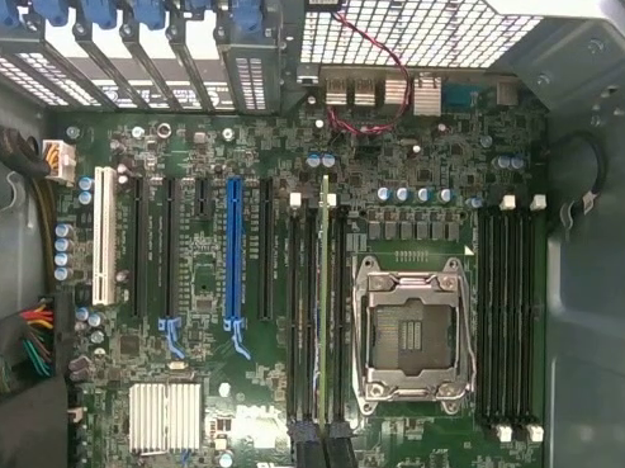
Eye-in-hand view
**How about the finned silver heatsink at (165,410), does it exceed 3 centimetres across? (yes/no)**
Yes.

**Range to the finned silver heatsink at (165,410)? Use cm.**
31.5

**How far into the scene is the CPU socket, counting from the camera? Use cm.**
32.5

